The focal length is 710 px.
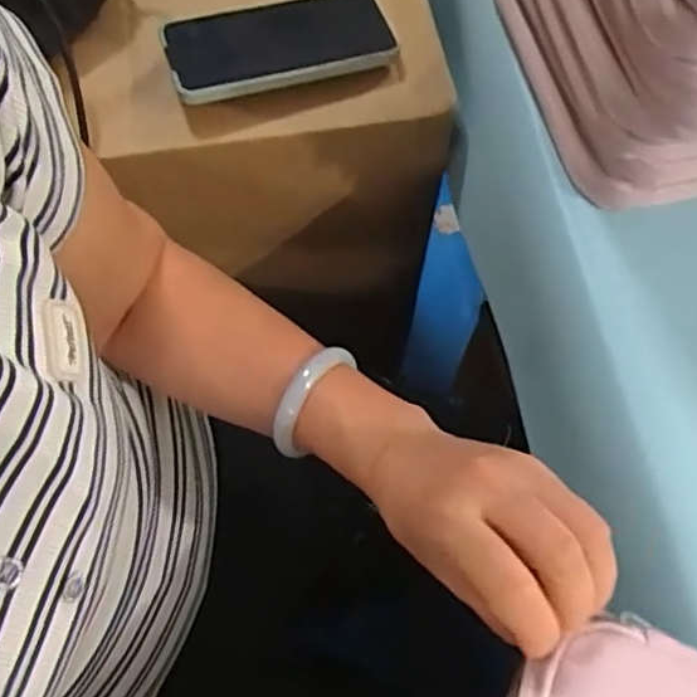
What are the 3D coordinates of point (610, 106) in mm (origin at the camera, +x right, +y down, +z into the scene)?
(139, -129, 383)

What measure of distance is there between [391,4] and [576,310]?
0.271m

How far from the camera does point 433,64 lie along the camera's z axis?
51.0 centimetres

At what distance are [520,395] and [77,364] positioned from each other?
30.4 centimetres

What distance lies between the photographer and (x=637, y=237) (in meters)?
0.417

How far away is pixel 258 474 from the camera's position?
0.573m

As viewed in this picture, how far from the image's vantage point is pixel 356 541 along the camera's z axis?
56.6cm

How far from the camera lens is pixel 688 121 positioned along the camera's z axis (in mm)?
347

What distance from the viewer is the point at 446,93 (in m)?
0.505

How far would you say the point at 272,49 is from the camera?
494 millimetres

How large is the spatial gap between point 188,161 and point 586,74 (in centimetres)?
28.2

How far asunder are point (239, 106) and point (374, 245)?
16.7cm

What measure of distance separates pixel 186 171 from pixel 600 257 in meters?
0.303

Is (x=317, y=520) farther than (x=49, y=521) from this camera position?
Yes

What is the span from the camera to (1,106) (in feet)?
0.797

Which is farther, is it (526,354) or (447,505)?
(526,354)

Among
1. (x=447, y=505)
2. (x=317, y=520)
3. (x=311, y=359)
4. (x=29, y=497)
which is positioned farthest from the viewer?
(x=317, y=520)

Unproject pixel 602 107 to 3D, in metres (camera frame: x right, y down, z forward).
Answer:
(0.138, -0.131, 0.393)

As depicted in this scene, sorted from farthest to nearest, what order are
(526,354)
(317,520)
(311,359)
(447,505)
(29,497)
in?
(317,520), (526,354), (311,359), (447,505), (29,497)

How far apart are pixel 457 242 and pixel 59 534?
3.508 ft

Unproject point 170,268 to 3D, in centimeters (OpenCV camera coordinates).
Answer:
(-9.9, -4.4, 39.5)

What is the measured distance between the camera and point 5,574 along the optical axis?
10.30 inches

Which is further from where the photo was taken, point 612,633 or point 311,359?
point 311,359
